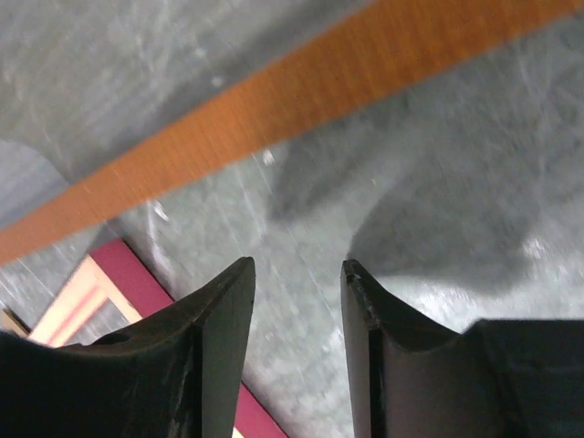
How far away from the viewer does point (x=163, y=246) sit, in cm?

The depth is 21 centimetres.

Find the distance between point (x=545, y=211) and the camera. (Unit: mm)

Approximately 107 millimetres.

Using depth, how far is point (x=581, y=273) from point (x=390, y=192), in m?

That's roughly 0.06 metres.

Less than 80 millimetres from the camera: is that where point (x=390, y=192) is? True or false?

false

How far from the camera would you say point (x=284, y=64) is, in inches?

Looks like 5 inches.

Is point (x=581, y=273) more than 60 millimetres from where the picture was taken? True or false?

true

